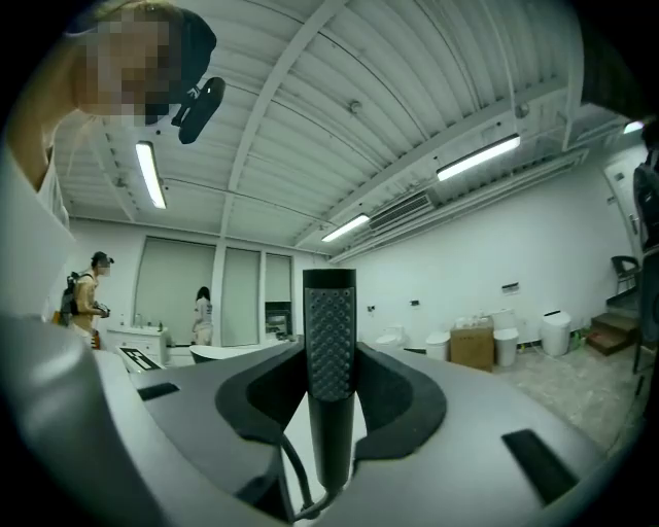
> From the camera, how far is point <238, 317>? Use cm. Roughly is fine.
287 centimetres
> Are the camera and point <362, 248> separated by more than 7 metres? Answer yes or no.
No
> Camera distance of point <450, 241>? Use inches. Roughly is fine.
99 inches
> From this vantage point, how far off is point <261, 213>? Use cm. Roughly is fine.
265 centimetres
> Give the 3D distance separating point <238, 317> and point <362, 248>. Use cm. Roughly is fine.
317 centimetres
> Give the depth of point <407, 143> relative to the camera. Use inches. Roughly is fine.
59 inches
